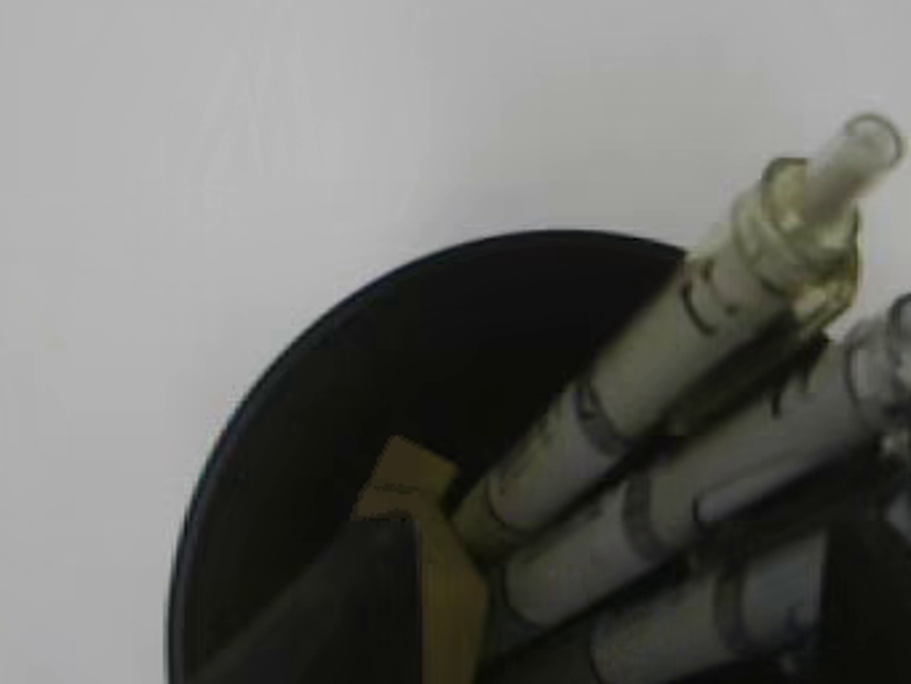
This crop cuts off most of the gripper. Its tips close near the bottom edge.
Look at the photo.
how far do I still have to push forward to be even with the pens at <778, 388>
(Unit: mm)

Approx. 31 millimeters.

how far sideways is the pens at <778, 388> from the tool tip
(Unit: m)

0.018 meters right.

